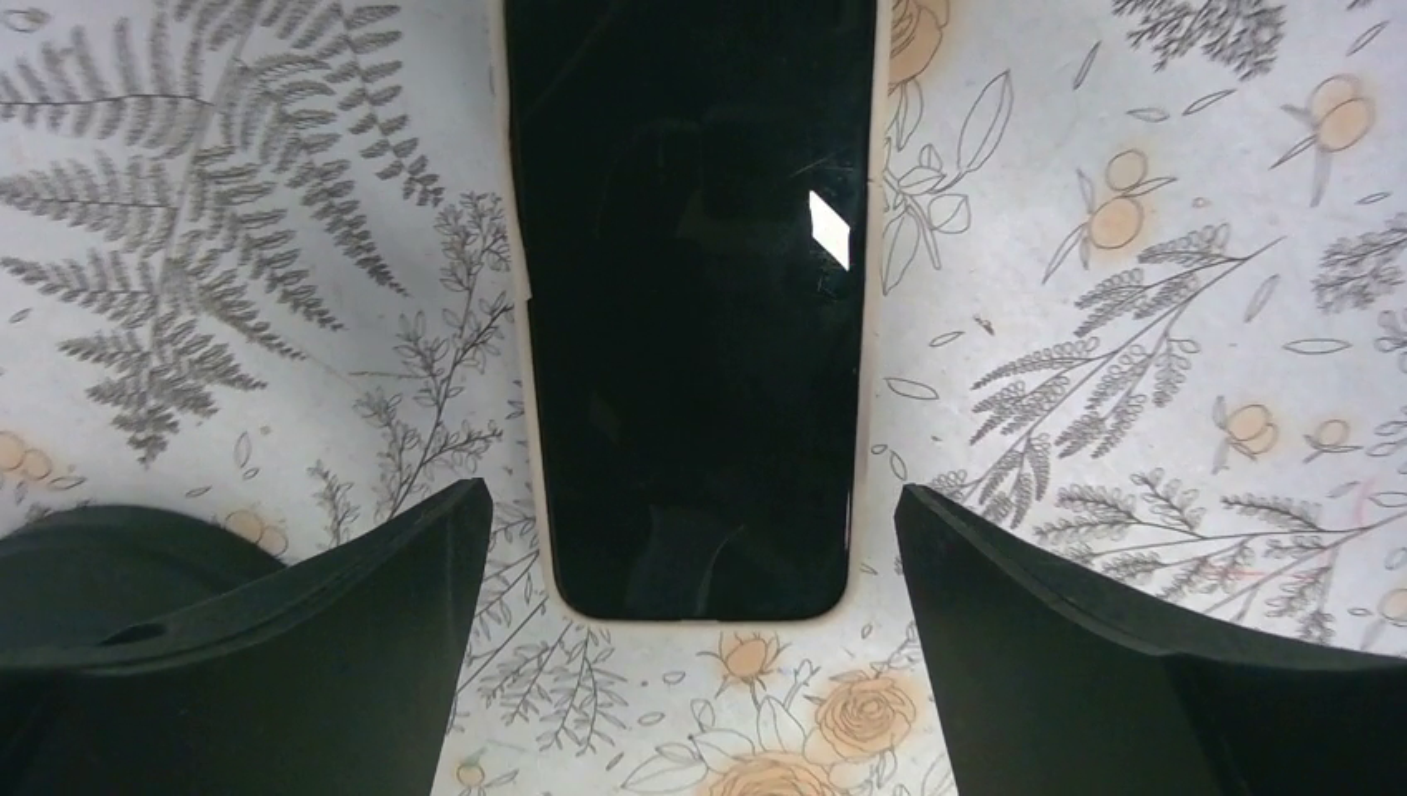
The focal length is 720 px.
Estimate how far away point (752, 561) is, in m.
0.170
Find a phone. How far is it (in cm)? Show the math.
Pixel: (691, 103)
Endpoints: (526, 310), (861, 310)
Size in the image = 861 - 526 = 335 px
Actual size ≈ 7.0 cm
Distance = focal length · actual size / size in the image = 720 · 7.0 / 335 = 15.0 cm
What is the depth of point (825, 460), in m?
0.161
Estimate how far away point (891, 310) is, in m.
0.161
